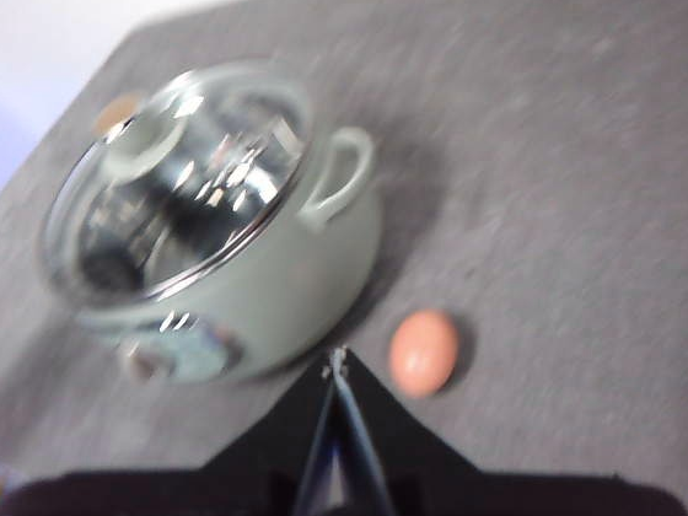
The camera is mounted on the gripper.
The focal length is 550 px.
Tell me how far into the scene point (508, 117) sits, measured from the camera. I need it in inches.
~19.3 in
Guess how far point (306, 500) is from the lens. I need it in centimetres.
~8.3 cm
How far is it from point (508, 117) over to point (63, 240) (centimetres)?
~39.2 cm
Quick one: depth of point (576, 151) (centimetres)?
~43.8 cm
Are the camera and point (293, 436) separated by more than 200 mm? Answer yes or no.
No
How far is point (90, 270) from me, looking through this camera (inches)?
~17.7 in
